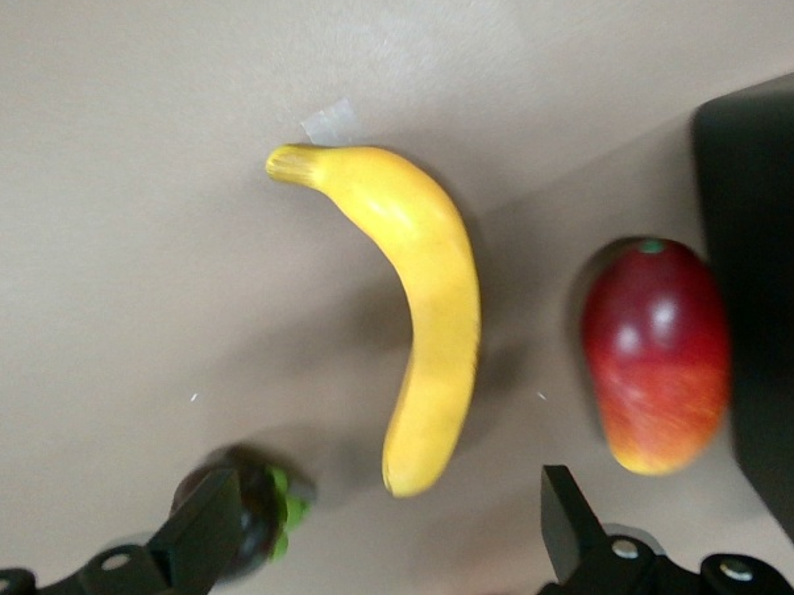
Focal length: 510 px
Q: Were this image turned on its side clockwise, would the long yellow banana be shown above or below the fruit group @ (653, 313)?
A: above
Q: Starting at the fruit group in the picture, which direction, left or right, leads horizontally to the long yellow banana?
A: left
